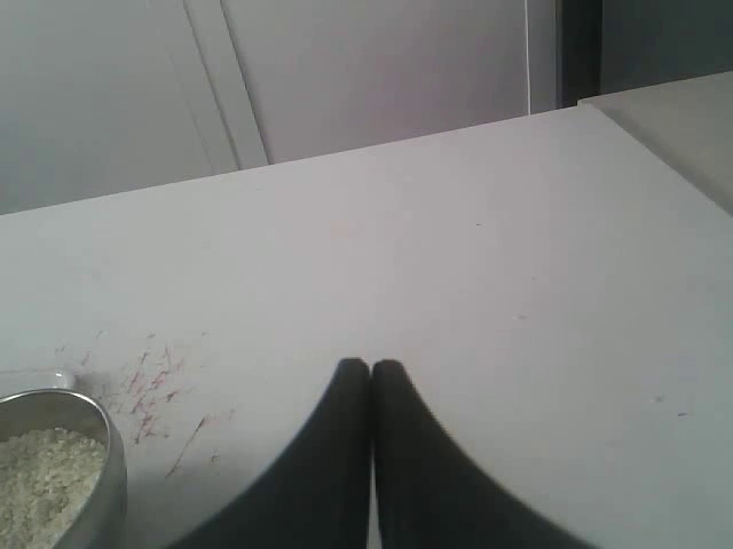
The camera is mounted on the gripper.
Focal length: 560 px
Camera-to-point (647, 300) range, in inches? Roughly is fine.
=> 16 inches.
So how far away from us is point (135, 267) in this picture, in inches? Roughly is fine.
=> 23 inches.
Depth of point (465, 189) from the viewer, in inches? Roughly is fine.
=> 24 inches.
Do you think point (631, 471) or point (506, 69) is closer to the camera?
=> Point (631, 471).
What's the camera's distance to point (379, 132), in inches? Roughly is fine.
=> 44 inches.
